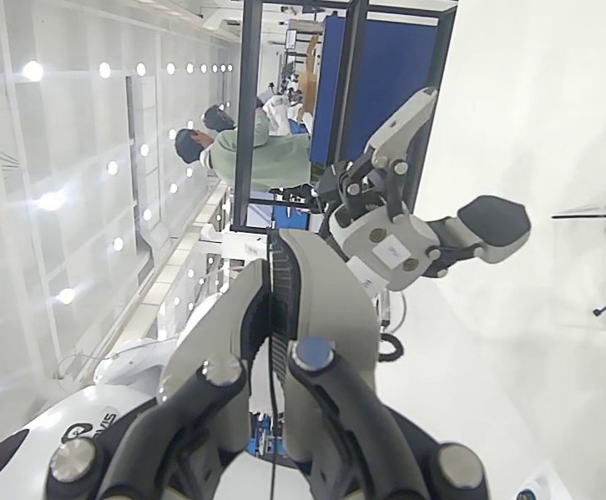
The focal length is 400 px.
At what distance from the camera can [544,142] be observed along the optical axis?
42.9 centimetres

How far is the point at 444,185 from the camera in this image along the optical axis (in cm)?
67.9

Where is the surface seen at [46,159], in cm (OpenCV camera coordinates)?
(-288.8, -105.2, 422.0)

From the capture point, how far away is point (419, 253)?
284 millimetres

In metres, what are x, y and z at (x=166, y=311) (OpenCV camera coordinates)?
(-2.048, 0.957, 5.984)

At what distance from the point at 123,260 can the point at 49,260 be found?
149.0cm

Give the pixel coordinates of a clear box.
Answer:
[587, 270]

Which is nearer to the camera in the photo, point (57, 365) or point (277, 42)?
point (57, 365)

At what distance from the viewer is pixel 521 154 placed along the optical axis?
0.470 metres

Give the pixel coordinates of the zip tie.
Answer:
(274, 436)

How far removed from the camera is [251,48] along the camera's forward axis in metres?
1.326

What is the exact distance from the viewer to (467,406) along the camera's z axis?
1.757 m

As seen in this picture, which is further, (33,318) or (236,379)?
(33,318)

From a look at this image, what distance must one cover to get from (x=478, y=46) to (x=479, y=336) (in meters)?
0.407

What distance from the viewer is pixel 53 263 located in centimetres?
442.1

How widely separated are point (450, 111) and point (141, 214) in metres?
6.265

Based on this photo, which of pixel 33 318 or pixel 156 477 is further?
pixel 33 318

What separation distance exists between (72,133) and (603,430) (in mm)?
5491

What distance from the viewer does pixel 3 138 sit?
3.624m
